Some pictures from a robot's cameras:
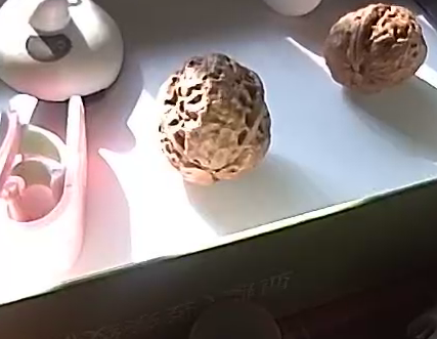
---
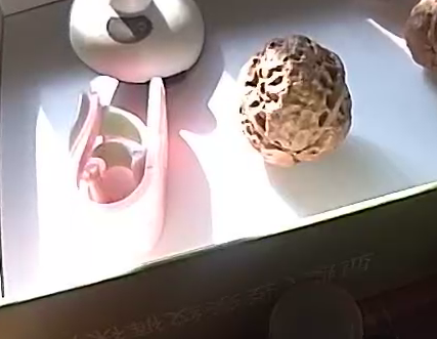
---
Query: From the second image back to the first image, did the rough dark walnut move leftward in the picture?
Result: Yes
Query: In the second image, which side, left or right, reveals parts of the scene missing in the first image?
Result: Left
